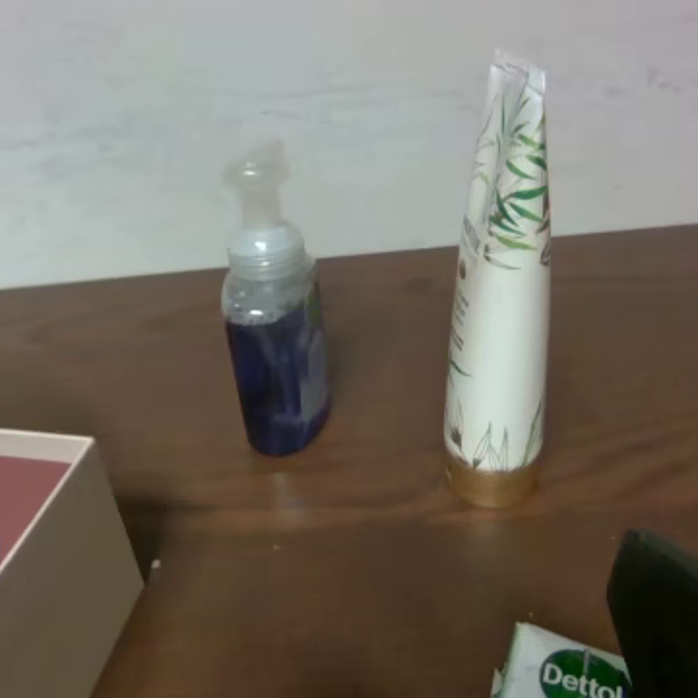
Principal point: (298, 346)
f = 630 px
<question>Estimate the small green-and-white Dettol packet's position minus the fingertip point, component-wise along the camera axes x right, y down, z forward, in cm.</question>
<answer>(9.0, 7.7, 12.1)</answer>
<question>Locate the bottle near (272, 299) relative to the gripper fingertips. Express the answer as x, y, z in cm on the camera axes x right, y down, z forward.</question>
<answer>(-1.3, -5.9, 23.1)</answer>
